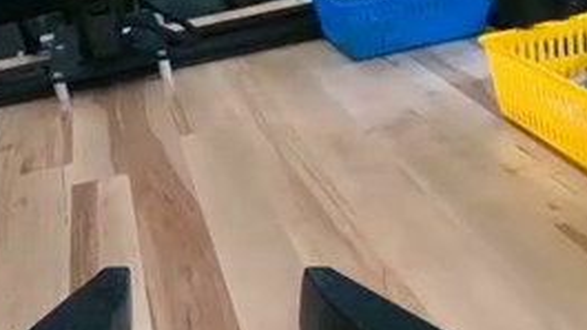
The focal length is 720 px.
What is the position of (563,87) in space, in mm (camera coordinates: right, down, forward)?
(152, -45, 449)

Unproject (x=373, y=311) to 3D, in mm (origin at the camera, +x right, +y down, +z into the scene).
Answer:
(9, 18, 91)

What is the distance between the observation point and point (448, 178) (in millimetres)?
477

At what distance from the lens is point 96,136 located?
60.3cm

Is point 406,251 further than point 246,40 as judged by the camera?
No

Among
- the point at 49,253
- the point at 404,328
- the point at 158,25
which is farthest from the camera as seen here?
the point at 158,25

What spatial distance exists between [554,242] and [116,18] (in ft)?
1.57

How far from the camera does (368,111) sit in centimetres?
58.5

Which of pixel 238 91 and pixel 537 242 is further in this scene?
pixel 238 91

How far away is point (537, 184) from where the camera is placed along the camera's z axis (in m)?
0.46

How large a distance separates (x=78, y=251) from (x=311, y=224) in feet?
0.48

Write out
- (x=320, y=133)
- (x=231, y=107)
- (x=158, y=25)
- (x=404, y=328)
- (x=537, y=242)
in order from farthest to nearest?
(x=158, y=25)
(x=231, y=107)
(x=320, y=133)
(x=537, y=242)
(x=404, y=328)

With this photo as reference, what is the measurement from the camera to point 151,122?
0.62 metres

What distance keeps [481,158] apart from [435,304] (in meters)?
0.16

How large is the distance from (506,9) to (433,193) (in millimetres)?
127

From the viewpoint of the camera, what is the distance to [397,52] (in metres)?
0.70

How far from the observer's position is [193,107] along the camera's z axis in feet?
2.10

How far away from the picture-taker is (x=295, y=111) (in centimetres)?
60.2

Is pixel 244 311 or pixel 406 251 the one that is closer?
pixel 244 311

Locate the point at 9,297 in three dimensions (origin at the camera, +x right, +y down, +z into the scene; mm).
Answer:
(-166, 78, 399)

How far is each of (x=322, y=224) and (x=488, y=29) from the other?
1.174 ft

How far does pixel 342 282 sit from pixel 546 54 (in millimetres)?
484

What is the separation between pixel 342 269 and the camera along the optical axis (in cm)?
39.7
